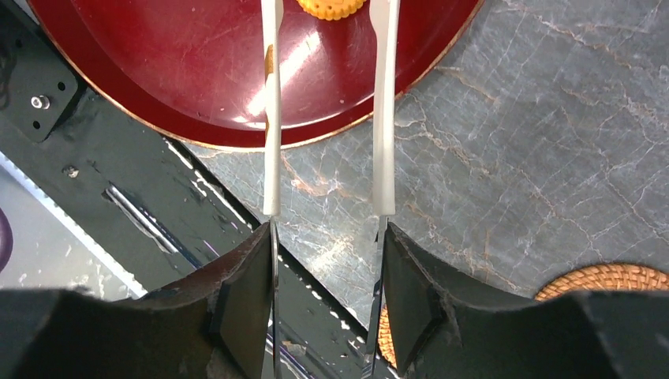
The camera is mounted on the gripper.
The straight-line distance between the gripper tips and the red tray at (166,54) is 17.6 centimeters.
